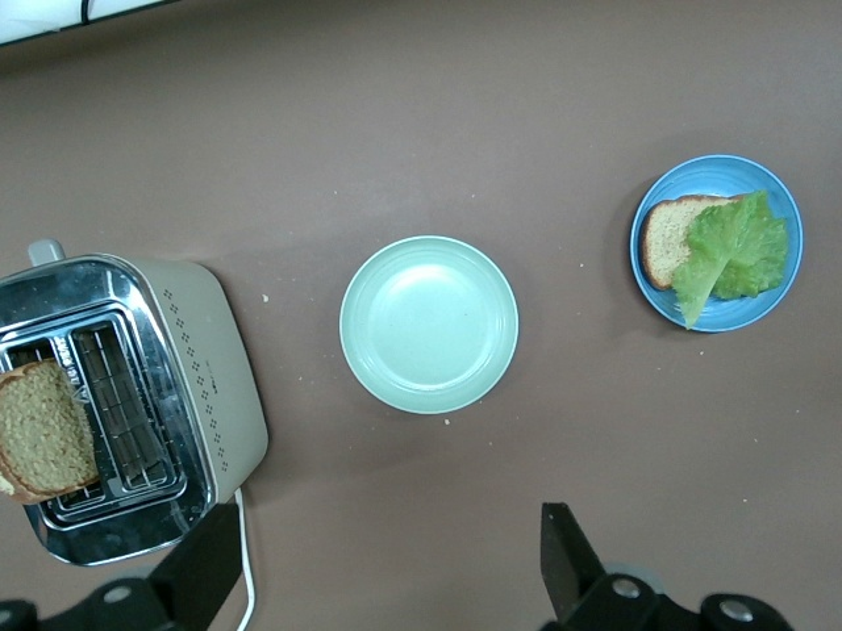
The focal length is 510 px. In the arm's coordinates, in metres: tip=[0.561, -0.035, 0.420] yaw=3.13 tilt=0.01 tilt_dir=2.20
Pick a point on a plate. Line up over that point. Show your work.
Plate: at (428, 318)
Going straight down, the gripper lands at: (413, 338)
Error right in the image ≈ 0.017 m
Error up in the image ≈ 0.022 m
Image right, in the arm's axes = (cos(yaw), sin(yaw)) = (cos(3.13), sin(3.13)) = (-1.000, 0.012)
Image up, in the arm's axes = (-sin(yaw), cos(yaw)) = (-0.012, -1.000)
Move = error right · image right + error up · image up = 0.017 · (-1.000, 0.012) + 0.022 · (-0.012, -1.000) = (-0.017, -0.022) m
Goal = tip + move = (0.561, -0.035) + (-0.017, -0.022) = (0.544, -0.057) m
Distance to move = √((-0.017)² + (-0.022)²) = 0.028 m
Lined up to begin with (within 0.02 m)? 0.028 ≥ 0.02, so no
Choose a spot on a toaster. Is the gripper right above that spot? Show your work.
Toaster: at (141, 334)
Going straight down, the gripper lands at: (413, 338)
Error right in the image ≈ -0.214 m
Error up in the image ≈ 0.033 m
Image right, in the arm's axes = (cos(yaw), sin(yaw)) = (cos(3.13), sin(3.13)) = (-1.000, 0.012)
Image up, in the arm's axes = (-sin(yaw), cos(yaw)) = (-0.012, -1.000)
Move = error right · image right + error up · image up = -0.214 · (-1.000, 0.012) + 0.033 · (-0.012, -1.000) = (0.214, -0.036) m
Goal = tip + move = (0.561, -0.035) + (0.214, -0.036) = (0.775, -0.071) m
Distance to move = √(0.214² + (-0.036)²) = 0.217 m
Lined up (within 0.02 m)? 0.217 ≥ 0.02, so no
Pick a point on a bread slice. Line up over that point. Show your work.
Bread slice: at (48, 460)
Going straight down, the gripper lands at: (413, 338)
Error right in the image ≈ -0.282 m
Error up in the image ≈ -0.062 m
Image right, in the arm's axes = (cos(yaw), sin(yaw)) = (cos(3.13), sin(3.13)) = (-1.000, 0.012)
Image up, in the arm's axes = (-sin(yaw), cos(yaw)) = (-0.012, -1.000)
Move = error right · image right + error up · image up = -0.282 · (-1.000, 0.012) + (-0.062) · (-0.012, -1.000) = (0.283, 0.059) m
Goal = tip + move = (0.561, -0.035) + (0.283, 0.059) = (0.844, 0.024) m
Distance to move = √(0.283² + 0.059²) = 0.289 m
Lined up to begin with (within 0.02 m)? 0.289 ≥ 0.02, so no
